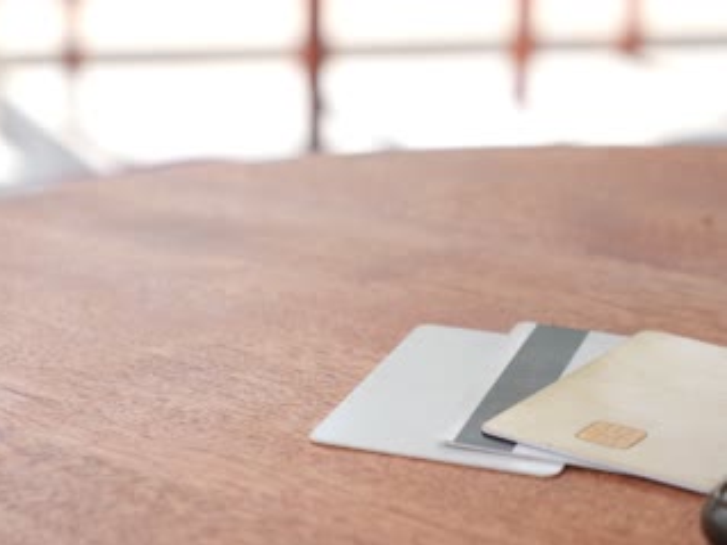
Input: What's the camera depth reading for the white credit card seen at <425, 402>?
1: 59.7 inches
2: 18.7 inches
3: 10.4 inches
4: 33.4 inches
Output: 2
